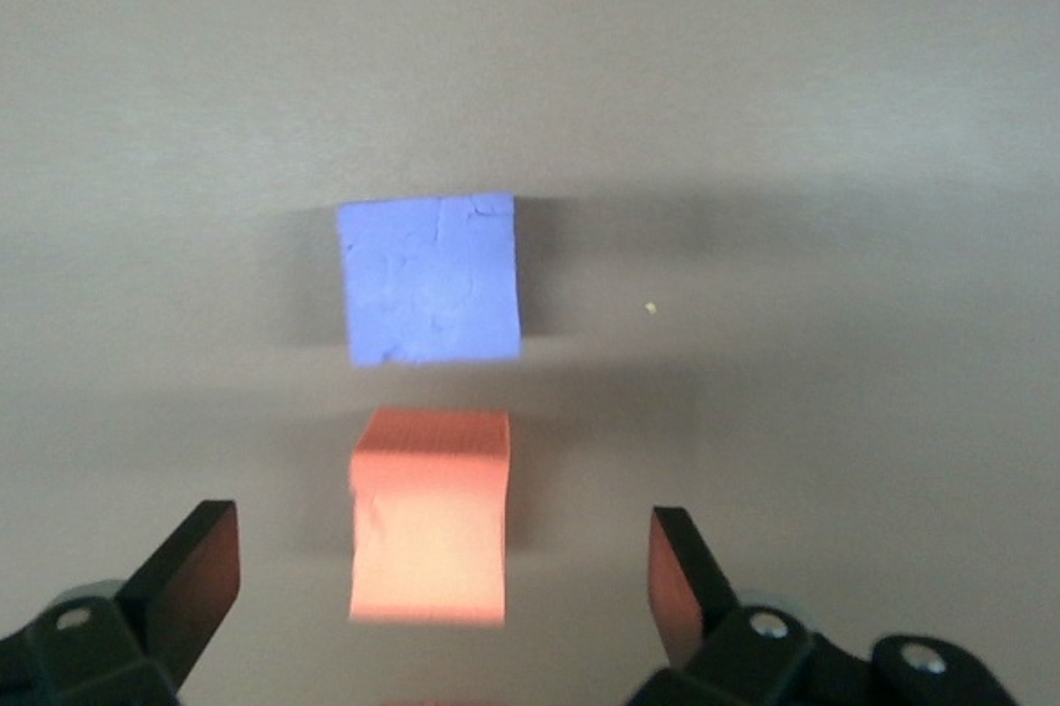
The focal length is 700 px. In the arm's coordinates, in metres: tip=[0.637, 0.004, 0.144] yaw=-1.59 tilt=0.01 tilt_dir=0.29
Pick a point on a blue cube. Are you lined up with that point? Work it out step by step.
Blue cube: pixel (429, 263)
Going straight down, the gripper lands at: (466, 396)
Gap right in the image ≈ -0.009 m
Gap up in the image ≈ 0.062 m
Image right, in the arm's axes = (cos(yaw), sin(yaw)) = (cos(-1.59), sin(-1.59)) = (-0.019, -1.000)
Image up, in the arm's axes = (-sin(yaw), cos(yaw)) = (1.000, -0.019)
Move = gap right × image right + gap up × image up = -0.009 × (-0.019, -1.000) + 0.062 × (1.000, -0.019) = (0.062, 0.008) m
Target = tip + move = (0.637, 0.004) + (0.062, 0.008) = (0.699, 0.012) m
Length of the move = √(0.062² + 0.008²) = 0.063 m
Lined up (within 0.02 m)? 0.063 ≥ 0.02, so no
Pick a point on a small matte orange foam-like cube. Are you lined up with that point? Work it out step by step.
Small matte orange foam-like cube: pixel (429, 470)
Going straight down, the gripper lands at: (466, 396)
Gap right in the image ≈ -0.012 m
Gap up in the image ≈ -0.013 m
Image right, in the arm's axes = (cos(yaw), sin(yaw)) = (cos(-1.59), sin(-1.59)) = (-0.019, -1.000)
Image up, in the arm's axes = (-sin(yaw), cos(yaw)) = (1.000, -0.019)
Move = gap right × image right + gap up × image up = -0.012 × (-0.019, -1.000) + (-0.013) × (1.000, -0.019) = (-0.013, 0.012) m
Target = tip + move = (0.637, 0.004) + (-0.013, 0.012) = (0.624, 0.016) m
Length of the move = √((-0.013)² + 0.012²) = 0.018 m
Lined up (within 0.02 m)? 0.018 < 0.02, so yes
